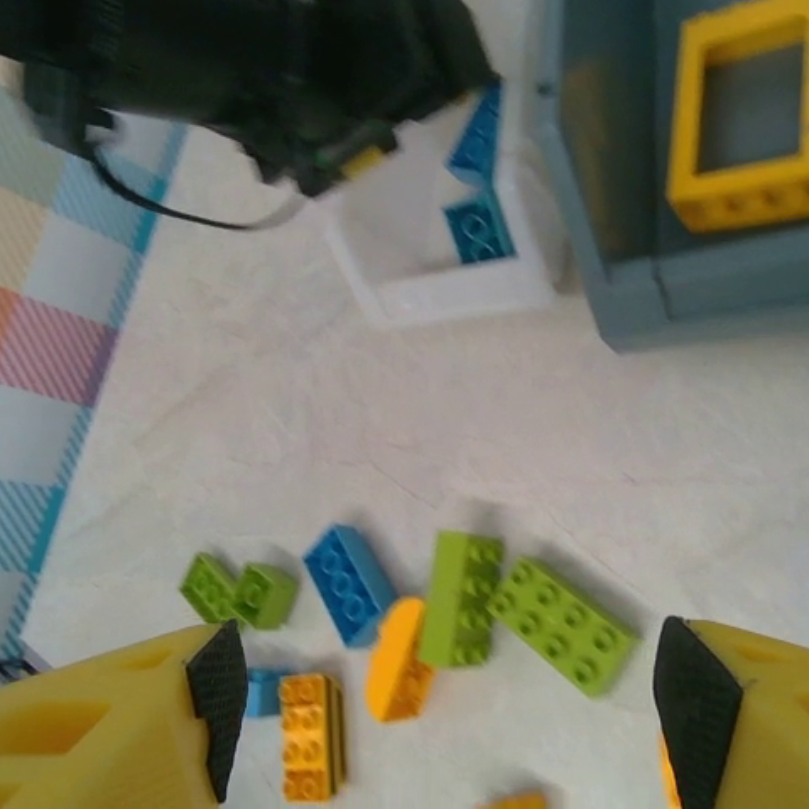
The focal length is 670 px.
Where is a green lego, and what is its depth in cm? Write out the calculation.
Position in the image: (264, 598)
Opposite edges: (253, 627), (274, 566)
Apparent span = sqrt((274 - 253)^2 + (627 - 566)^2) = 65 px
Real span: about 3.8 cm
Depth = focal length * real span / apparent span = 670 * 3.8 / 65 = 39.2 cm
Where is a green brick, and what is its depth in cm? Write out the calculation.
Position in the image: (575, 635)
Opposite edges: (502, 581), (619, 670)
Apparent span = sqrt((619 - 502)^2 + (670 - 581)^2) = 147 px
Real span: about 6.5 cm
Depth = focal length * real span / apparent span = 670 * 6.5 / 147 = 29.6 cm
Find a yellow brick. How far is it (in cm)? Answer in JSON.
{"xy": [789, 188], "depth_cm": 27.5}
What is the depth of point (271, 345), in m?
0.50
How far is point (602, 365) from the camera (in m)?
0.34
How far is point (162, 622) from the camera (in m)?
0.49
